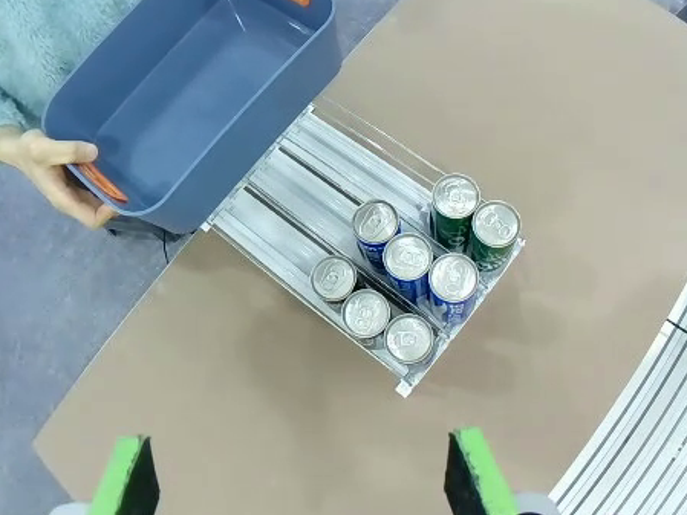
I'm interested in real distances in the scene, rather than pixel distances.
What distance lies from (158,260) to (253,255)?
3.681 ft

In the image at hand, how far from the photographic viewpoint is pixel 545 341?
0.66 metres

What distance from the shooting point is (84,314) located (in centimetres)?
173.6

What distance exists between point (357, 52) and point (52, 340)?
150.8 cm

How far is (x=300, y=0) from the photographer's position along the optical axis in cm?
55.7

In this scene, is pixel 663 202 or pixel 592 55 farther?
pixel 592 55

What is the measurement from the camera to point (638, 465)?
0.71 metres

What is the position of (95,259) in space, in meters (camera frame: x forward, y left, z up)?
(1.793, 0.864, -0.002)

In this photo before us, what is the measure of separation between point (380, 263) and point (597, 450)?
44.2 cm

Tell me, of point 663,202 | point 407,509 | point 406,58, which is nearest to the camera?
point 407,509

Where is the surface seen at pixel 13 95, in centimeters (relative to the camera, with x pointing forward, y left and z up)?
(60.5, 42.6, 21.6)

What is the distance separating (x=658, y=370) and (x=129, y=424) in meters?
0.79

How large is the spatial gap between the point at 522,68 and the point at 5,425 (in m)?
1.94

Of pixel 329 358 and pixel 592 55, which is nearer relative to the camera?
pixel 329 358

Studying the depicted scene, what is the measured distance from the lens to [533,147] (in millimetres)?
730

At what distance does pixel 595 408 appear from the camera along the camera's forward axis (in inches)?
24.59

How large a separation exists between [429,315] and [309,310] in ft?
0.52

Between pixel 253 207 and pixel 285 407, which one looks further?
pixel 253 207

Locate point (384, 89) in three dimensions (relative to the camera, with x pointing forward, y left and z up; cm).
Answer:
(79.0, -6.3, 24.9)

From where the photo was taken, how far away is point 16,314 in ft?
5.83

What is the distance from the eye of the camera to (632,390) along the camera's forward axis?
0.73 metres

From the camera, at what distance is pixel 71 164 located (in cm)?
49.3

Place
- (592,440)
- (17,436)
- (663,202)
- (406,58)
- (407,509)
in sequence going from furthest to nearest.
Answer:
(17,436), (406,58), (592,440), (663,202), (407,509)
